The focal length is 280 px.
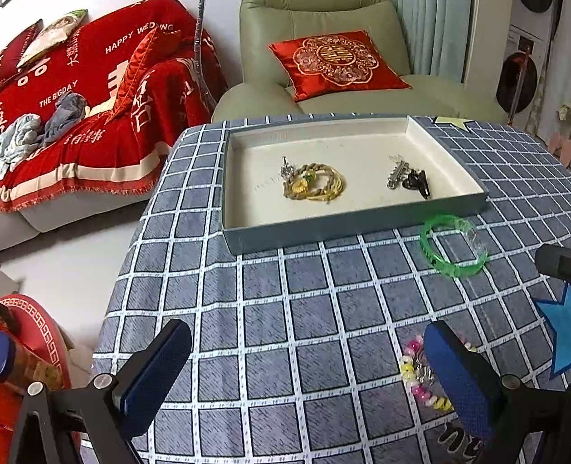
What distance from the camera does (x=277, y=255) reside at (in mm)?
262

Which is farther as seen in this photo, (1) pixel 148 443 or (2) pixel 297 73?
(2) pixel 297 73

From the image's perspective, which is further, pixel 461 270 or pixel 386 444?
pixel 461 270

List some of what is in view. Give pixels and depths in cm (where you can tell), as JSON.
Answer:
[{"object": "tray", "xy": [352, 226], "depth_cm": 25.8}, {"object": "green bangle", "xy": [454, 245]}, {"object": "gold rope necklace", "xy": [315, 182]}, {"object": "bead bracelet", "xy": [417, 378]}]

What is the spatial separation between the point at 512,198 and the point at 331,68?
2.480 feet

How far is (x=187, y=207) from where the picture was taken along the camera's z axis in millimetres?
318

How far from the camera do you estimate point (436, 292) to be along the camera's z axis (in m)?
0.214

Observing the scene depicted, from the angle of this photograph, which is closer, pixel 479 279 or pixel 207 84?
pixel 479 279

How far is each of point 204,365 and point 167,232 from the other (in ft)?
0.512

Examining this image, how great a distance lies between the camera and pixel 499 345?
0.169m

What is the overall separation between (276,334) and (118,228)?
3.987ft

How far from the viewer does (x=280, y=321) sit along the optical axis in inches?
8.40

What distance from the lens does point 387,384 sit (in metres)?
0.168

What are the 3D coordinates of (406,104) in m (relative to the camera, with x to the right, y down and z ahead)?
(0.360, -0.392, 0.731)

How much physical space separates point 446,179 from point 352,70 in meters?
0.701

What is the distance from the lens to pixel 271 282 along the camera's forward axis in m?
0.241

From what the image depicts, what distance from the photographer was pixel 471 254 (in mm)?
239

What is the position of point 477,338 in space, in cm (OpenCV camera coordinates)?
(15.7, 8.7, 17.8)
